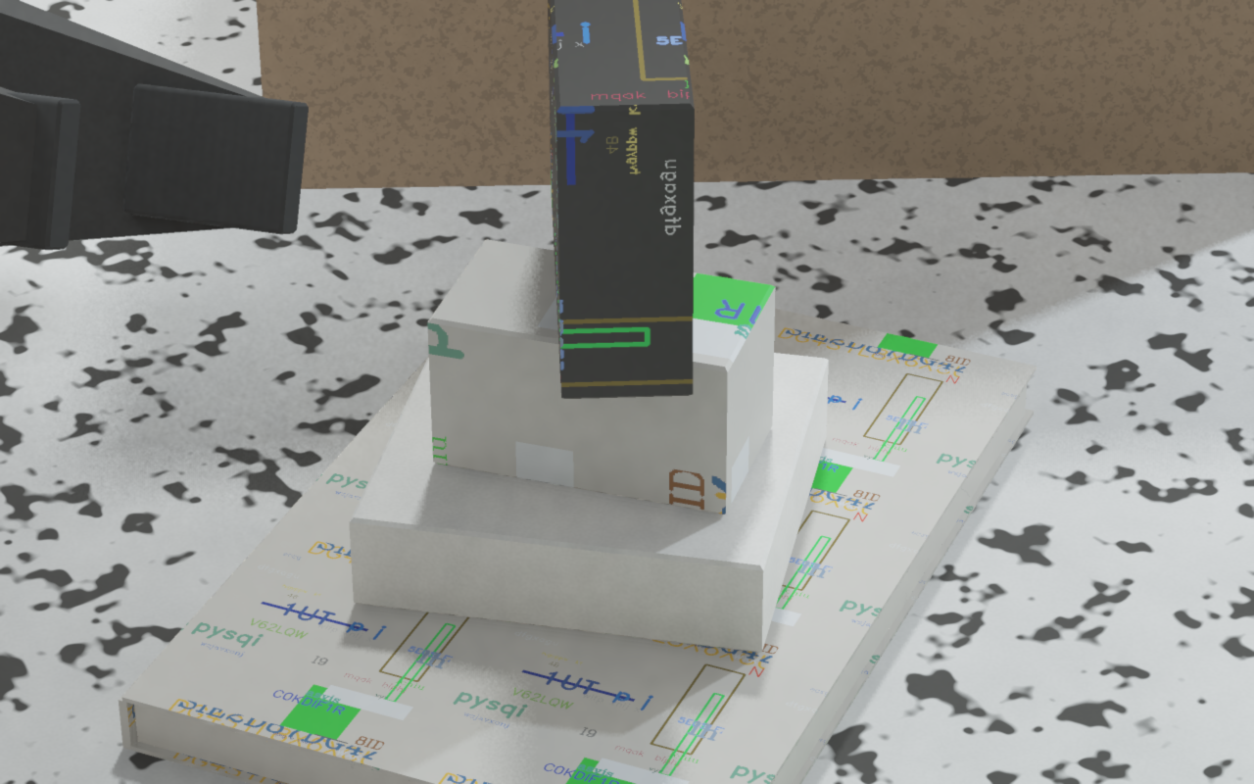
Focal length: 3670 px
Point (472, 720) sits 74.9 cm from the camera.
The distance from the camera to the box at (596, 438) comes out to 77.0 cm.
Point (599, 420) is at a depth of 76.7 cm.
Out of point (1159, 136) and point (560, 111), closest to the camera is point (560, 111).
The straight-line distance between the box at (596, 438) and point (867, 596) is 6.9 cm.
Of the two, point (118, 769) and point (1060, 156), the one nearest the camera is point (118, 769).
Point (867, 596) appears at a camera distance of 78.4 cm.
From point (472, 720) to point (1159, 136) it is 30.2 cm.
